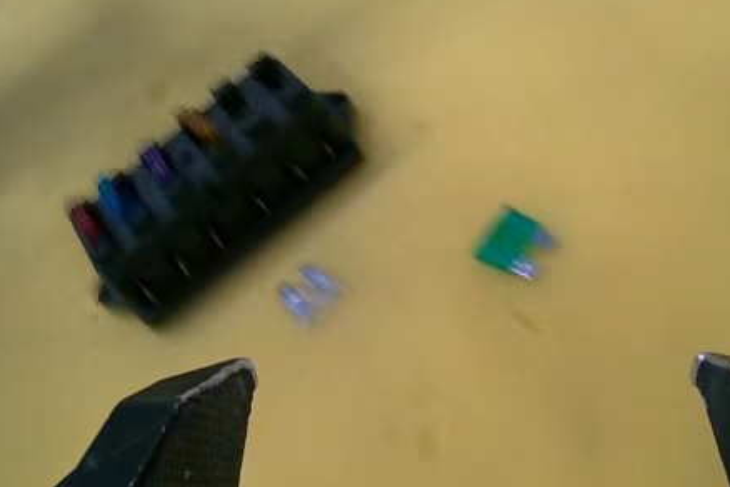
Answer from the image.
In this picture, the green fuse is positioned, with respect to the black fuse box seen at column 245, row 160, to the right.
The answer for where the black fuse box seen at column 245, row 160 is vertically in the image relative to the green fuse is up.
